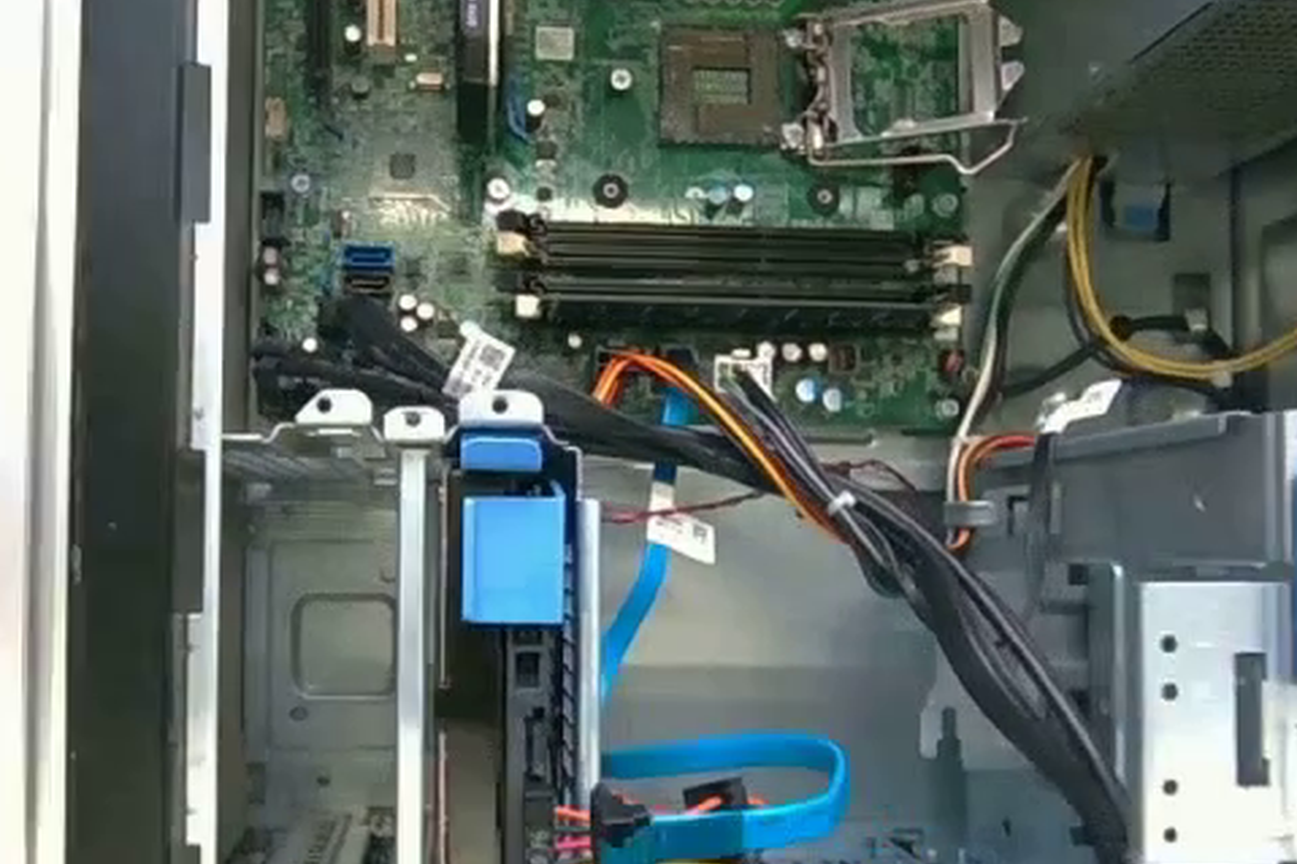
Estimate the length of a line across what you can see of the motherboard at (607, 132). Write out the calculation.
Real span: about 23.7 cm
Edges: (262, 122), (966, 143)
Span in the image = sqrt((966 - 262)^2 + (143 - 122)^2) = 704 px
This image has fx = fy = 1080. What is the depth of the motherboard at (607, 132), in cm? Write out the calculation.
Distance from the camera = focal length * real span / span in the image = 1080 * 23.7 / 704 = 36.4 cm
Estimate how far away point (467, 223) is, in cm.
36.4
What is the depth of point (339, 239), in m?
0.360
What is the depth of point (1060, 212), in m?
0.367
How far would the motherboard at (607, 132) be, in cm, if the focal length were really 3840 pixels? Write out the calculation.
Distance from the camera = focal length * real span / span in the image = 3840 * 23.7 / 704 = 129.3 cm
